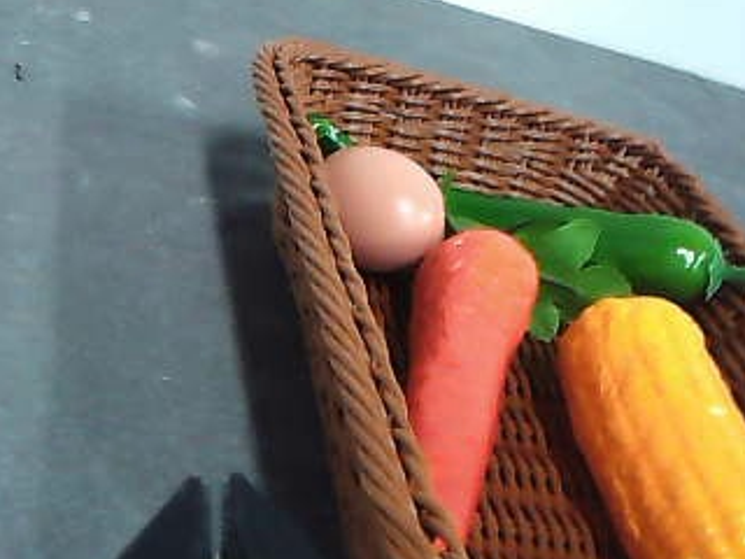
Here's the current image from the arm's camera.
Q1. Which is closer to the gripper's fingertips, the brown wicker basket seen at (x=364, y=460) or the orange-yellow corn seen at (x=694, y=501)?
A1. brown wicker basket

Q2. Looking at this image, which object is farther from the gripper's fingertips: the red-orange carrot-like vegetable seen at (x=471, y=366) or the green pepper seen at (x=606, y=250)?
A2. green pepper

